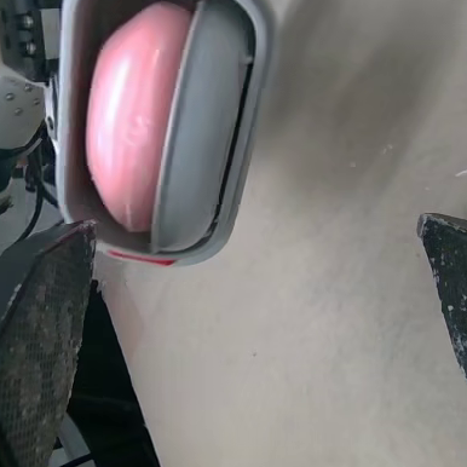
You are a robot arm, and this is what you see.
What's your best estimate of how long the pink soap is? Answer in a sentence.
The actual length of the pink soap is close to 1.7 in.
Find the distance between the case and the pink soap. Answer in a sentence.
The actual distance between the case and the pink soap is close to 0.8 in.
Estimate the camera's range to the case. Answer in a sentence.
The range from the camera to the case is 3.5 in.
